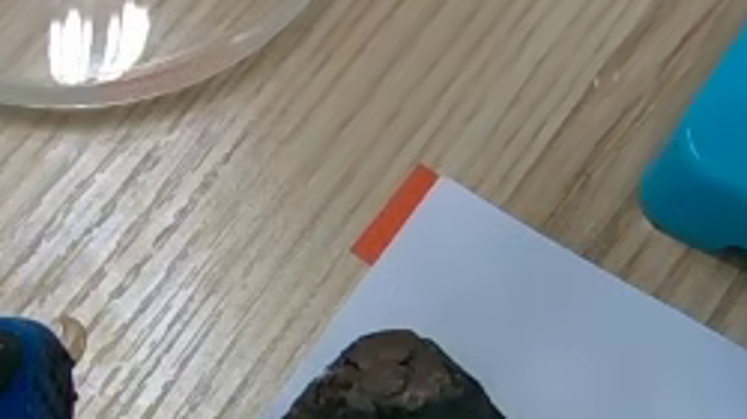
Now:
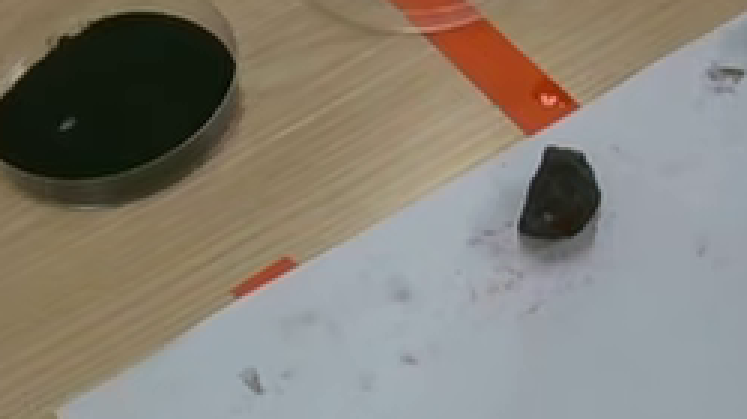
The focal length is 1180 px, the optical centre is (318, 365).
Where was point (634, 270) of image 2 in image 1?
out of view
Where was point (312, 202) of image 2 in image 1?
out of view
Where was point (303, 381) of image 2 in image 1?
out of view
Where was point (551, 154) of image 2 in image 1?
out of view
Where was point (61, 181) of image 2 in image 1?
out of view
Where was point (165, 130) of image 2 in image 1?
out of view
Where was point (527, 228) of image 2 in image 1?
out of view
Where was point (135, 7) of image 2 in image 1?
out of view
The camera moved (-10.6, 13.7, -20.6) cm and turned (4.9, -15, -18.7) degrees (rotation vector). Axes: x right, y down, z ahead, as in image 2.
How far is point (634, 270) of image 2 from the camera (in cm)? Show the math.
In image 1: out of view, so can't triangulate
Depth ≈ 32.5 cm
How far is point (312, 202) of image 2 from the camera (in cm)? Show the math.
In image 1: out of view, so can't triangulate
Depth ≈ 35.3 cm
